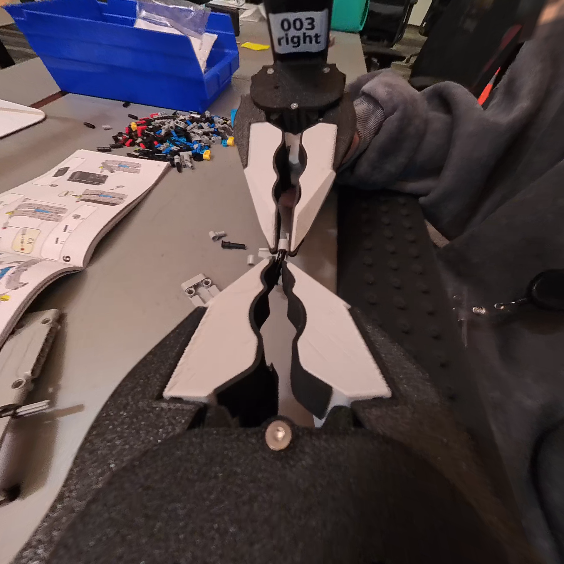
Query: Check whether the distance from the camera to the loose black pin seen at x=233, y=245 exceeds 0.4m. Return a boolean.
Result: false
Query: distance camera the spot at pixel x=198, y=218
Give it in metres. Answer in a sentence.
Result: The spot at pixel x=198, y=218 has a depth from the camera of 0.270m.
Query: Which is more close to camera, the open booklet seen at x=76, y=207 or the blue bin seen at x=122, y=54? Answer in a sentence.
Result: Looking at the open booklet seen at x=76, y=207 and the blue bin seen at x=122, y=54, what sits nearer the lens is the open booklet.
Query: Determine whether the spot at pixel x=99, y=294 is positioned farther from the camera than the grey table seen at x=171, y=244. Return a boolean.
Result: false
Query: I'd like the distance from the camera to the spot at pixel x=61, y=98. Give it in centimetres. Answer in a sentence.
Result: The depth of the spot at pixel x=61, y=98 is 41.7cm.
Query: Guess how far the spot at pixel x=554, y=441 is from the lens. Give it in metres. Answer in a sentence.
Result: The distance between the lens and the spot at pixel x=554, y=441 is 0.159m.
